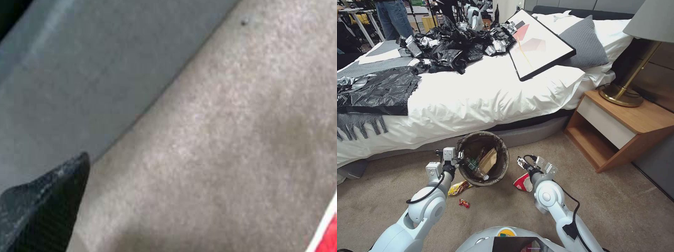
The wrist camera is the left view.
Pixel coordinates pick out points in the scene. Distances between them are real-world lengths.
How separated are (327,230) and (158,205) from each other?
0.743 ft

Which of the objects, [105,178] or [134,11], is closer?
[134,11]

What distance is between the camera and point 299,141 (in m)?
0.337

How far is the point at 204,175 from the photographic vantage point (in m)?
0.399

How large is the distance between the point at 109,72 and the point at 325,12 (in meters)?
0.266

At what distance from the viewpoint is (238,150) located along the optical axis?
0.379 meters

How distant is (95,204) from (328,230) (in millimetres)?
351

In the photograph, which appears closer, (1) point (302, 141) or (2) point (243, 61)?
(1) point (302, 141)

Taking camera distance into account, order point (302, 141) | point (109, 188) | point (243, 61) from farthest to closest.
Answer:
point (109, 188)
point (243, 61)
point (302, 141)

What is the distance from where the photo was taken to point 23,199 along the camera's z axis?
0.091 meters

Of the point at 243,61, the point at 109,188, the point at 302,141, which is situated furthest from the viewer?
the point at 109,188

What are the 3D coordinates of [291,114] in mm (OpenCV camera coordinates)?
(145, -10, 350)

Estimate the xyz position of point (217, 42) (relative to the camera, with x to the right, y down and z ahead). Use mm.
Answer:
(70, -89, 433)

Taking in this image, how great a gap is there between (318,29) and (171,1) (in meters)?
0.176

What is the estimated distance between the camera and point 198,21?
0.401 metres

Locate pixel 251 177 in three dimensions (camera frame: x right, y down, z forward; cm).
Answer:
(10.1, 4.7, 36.0)

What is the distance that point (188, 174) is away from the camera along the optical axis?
1.357 feet

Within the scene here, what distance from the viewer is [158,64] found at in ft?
1.381

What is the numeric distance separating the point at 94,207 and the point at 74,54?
217 mm

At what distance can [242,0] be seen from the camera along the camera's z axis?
0.423m

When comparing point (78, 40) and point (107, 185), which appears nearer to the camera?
point (78, 40)

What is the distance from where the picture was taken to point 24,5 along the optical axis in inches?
12.99

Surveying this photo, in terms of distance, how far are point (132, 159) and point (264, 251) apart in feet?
0.751
